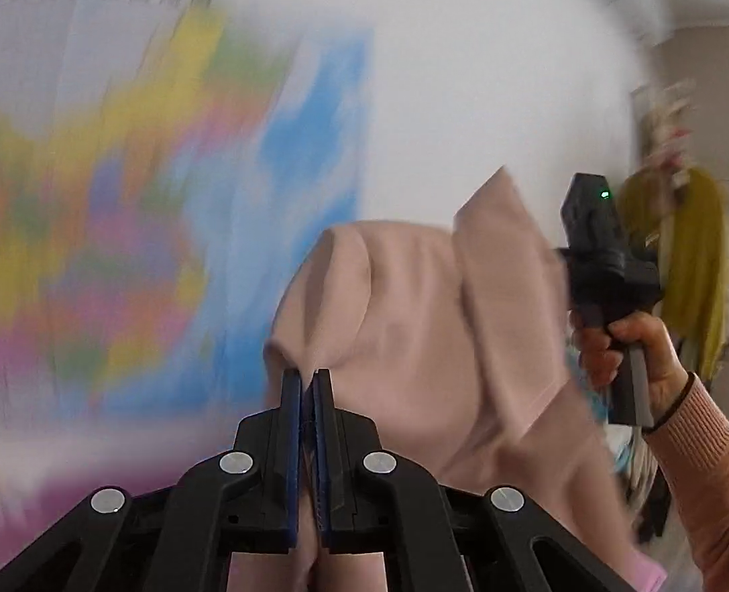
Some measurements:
(1) If I'm looking through this camera, how far away is the blurred wall map at [88, 194]?
(A) 40.4 cm (B) 23.1 cm
Solution: A
(2) How far are the blurred wall map at [88, 194] and the spot at pixel [62, 303] from each other?
(A) 14.1 cm (B) 7.5 cm (C) 26.2 cm
Solution: A
(3) Please give distance of the spot at pixel [14, 106] from the spot at pixel [589, 341].
(A) 29.1 cm (B) 97.0 cm (C) 43.5 cm (D) 64.9 cm
Solution: D
